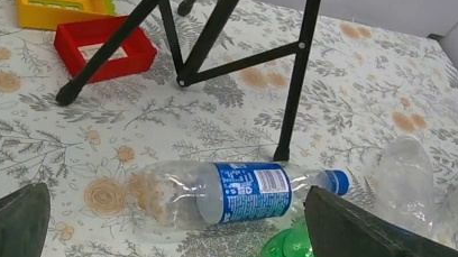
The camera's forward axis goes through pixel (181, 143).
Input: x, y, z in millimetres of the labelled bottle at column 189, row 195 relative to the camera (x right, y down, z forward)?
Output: [7, 49, 412]
